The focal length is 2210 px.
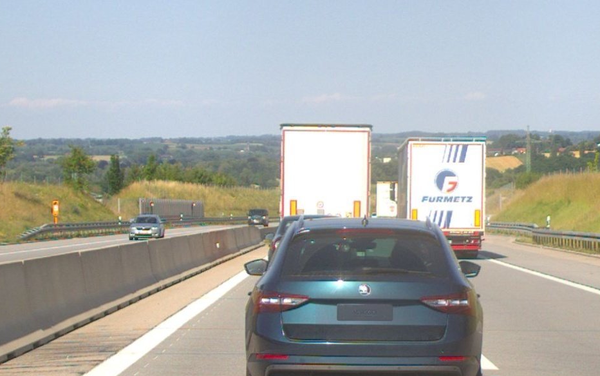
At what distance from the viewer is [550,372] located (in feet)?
67.8

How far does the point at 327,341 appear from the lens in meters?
14.6

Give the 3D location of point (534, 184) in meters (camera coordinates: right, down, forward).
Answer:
(7.60, -0.12, 71.34)

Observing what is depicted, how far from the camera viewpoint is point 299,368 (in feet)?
47.4

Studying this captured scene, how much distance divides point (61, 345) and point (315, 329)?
1068 centimetres

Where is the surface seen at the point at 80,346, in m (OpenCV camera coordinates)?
(-2.46, 1.77, 24.77)

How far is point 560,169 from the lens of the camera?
70.7 m

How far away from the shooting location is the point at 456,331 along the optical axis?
14596 millimetres

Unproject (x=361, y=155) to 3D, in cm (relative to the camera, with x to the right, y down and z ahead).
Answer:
(172, -89, 6177)

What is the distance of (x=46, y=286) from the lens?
1043 inches

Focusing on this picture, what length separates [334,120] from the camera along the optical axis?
61.6 metres

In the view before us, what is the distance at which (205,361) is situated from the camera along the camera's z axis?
21816mm

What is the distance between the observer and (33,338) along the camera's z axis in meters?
24.1
